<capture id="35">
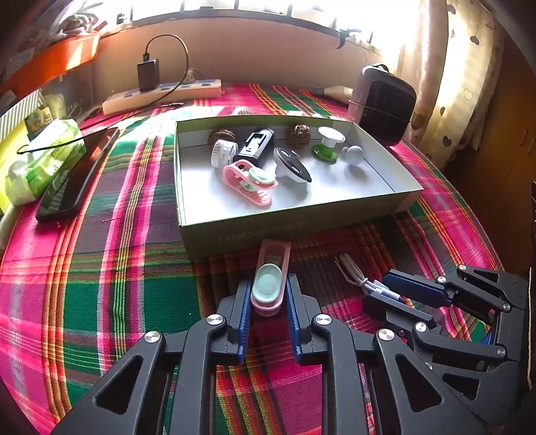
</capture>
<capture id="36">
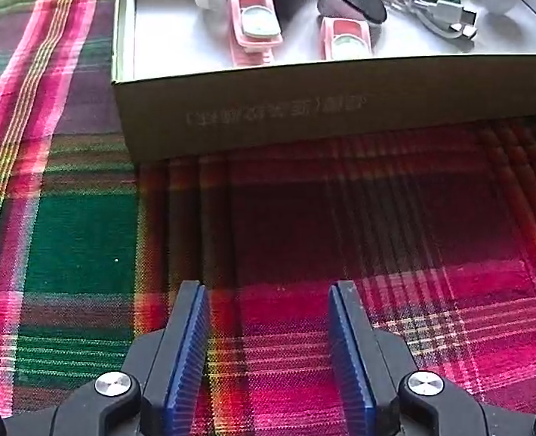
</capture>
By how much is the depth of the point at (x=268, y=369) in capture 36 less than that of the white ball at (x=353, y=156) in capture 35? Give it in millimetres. 101 millimetres
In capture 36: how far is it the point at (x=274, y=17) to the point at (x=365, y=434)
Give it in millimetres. 152 millimetres
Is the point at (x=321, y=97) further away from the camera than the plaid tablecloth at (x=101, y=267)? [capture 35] yes
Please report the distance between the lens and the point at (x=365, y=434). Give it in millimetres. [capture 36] 75 millimetres
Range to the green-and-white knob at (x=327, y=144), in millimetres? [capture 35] 219 millimetres
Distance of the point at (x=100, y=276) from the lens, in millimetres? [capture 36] 135 millimetres
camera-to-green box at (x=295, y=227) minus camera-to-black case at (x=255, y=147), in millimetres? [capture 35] -47 millimetres
